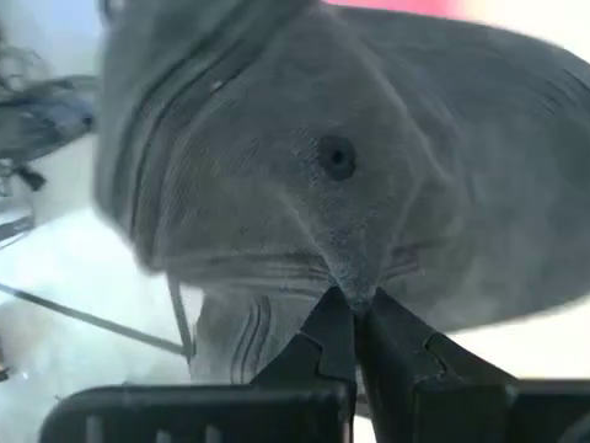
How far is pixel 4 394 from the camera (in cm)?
359.8

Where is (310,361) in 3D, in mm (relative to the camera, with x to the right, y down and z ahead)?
(3, 23, 64)

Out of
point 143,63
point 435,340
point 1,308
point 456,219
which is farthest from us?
point 1,308

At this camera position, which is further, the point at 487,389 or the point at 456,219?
the point at 456,219

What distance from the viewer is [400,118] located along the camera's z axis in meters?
0.100

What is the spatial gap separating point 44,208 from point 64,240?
195mm

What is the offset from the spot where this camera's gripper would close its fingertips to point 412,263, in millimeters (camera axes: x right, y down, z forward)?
(19, -8, 4)

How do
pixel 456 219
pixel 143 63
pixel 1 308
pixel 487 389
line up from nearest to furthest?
pixel 487 389
pixel 143 63
pixel 456 219
pixel 1 308

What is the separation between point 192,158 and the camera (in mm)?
102

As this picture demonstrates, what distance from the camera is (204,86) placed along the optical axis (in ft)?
0.320

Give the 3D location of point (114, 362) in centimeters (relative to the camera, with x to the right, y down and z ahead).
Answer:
(-108.5, 85.1, 242.8)

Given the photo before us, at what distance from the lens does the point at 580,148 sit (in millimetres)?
121

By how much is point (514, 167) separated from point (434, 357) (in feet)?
0.274

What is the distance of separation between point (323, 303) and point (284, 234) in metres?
0.022

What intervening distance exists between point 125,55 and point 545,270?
0.144m

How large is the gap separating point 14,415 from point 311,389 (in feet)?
15.671

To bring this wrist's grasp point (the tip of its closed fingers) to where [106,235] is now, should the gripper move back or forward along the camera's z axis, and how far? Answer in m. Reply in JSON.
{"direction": "forward", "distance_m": 1.886}

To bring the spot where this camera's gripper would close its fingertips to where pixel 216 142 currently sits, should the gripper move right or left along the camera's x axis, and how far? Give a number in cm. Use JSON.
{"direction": "left", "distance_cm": 3.4}

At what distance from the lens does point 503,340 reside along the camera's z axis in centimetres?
31.2

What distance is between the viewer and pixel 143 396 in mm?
36

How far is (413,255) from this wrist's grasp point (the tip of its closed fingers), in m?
0.022

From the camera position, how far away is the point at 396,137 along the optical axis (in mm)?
100

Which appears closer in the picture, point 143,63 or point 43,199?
point 143,63

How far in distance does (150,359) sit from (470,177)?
2.402 metres

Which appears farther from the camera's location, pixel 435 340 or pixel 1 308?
pixel 1 308

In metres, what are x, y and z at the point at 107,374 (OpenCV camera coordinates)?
(-1.182, 0.969, 2.542)

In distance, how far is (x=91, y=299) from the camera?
2.294m
